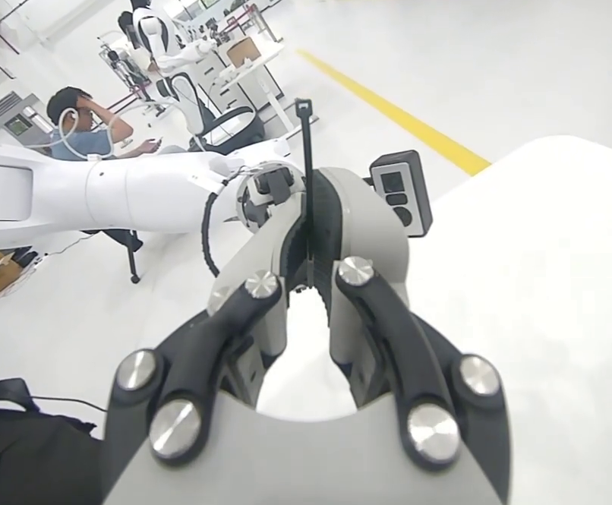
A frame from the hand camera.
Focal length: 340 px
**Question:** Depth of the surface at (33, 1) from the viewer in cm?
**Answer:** 469 cm

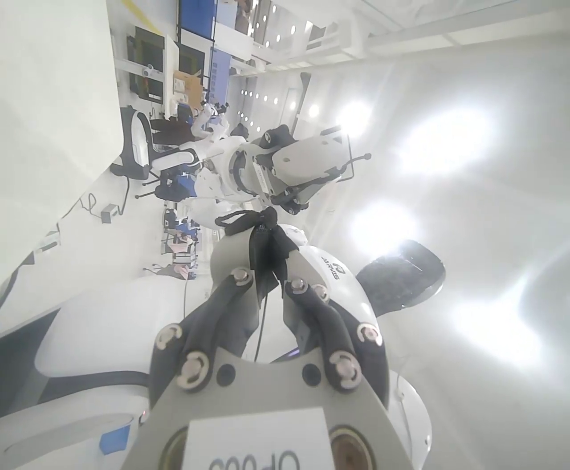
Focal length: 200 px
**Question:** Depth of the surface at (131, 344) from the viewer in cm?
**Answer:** 32 cm

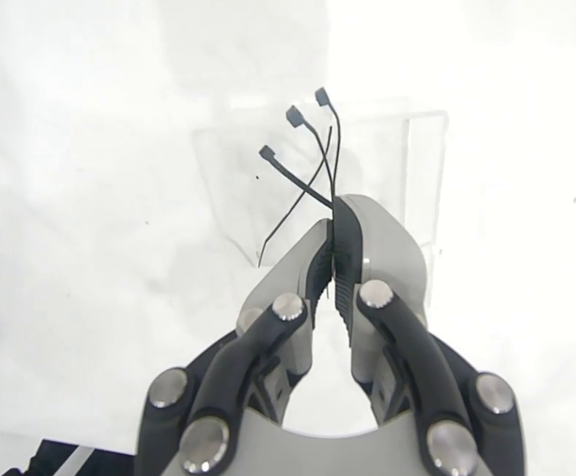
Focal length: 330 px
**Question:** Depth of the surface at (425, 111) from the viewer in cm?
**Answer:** 14 cm

